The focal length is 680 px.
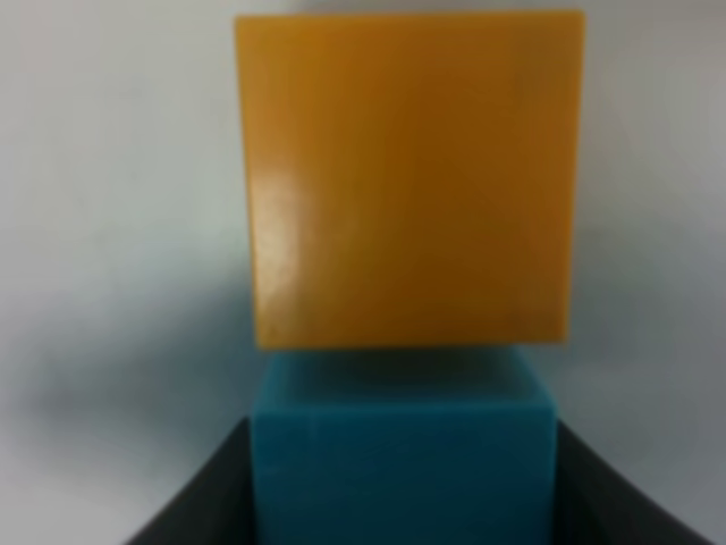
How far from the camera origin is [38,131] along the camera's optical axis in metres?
0.14

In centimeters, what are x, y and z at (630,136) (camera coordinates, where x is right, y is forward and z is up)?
(5.4, 13.8, 2.8)

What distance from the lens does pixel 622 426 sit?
149 mm

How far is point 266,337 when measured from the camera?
0.315ft

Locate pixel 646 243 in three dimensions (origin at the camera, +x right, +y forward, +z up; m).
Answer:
(0.059, 0.142, 0.007)

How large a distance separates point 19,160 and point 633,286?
0.425 ft

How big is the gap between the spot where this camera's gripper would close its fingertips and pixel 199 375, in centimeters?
5.1

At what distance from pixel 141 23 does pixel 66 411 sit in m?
0.08

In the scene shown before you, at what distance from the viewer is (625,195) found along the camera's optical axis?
0.14 metres

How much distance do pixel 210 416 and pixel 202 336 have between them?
18 millimetres

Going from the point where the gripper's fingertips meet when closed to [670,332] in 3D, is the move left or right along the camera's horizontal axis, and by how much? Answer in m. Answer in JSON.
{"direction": "right", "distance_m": 0.061}

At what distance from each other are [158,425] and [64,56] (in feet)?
0.26

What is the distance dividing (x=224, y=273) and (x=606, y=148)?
0.271 feet

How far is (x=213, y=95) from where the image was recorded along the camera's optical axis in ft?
0.46

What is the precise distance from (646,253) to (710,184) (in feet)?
0.06

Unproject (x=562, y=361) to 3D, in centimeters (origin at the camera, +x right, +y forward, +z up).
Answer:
(4.3, 14.7, -1.8)

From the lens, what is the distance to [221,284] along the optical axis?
14.5 centimetres

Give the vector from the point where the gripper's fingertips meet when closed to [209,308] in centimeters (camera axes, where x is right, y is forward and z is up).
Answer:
(-3.7, 2.7, 2.4)

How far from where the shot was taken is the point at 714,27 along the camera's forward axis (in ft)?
0.44

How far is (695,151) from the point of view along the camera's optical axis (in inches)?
5.45

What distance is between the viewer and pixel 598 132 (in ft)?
0.45
